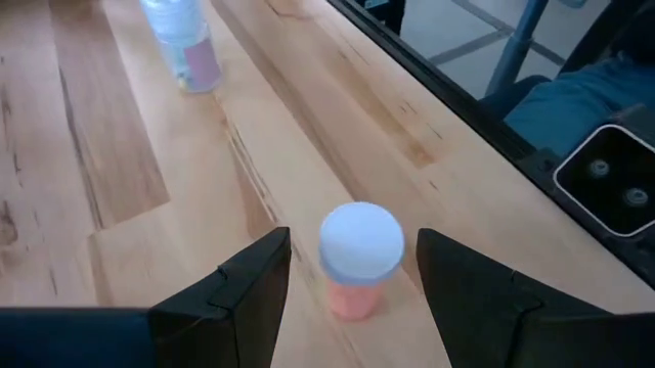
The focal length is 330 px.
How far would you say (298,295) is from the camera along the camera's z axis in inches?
6.00

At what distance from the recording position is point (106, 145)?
203 millimetres

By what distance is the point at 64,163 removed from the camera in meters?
0.196

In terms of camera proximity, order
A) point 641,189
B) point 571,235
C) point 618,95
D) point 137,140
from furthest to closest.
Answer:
1. point 618,95
2. point 137,140
3. point 571,235
4. point 641,189

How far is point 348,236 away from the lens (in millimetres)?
100

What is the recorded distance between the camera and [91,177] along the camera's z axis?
0.190 metres

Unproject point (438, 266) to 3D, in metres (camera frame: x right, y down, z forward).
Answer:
(0.030, 0.022, 0.090)

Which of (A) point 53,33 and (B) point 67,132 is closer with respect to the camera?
(B) point 67,132

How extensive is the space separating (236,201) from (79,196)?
0.291 feet

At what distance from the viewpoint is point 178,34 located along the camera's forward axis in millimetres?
195

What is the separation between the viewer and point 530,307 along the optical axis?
6.0 centimetres

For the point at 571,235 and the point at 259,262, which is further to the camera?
the point at 571,235

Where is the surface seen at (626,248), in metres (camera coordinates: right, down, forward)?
(0.145, 0.030, 0.160)

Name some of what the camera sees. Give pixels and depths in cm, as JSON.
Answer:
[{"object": "pale bottle", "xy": [188, 46], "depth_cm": 20.2}, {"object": "pink-red medicine bottle", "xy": [357, 268], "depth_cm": 9.4}]

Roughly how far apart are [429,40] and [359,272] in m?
1.824

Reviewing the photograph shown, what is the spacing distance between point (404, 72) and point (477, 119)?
64 mm

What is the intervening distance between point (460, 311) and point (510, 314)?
1.8 cm

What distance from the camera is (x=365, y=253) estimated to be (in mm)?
96
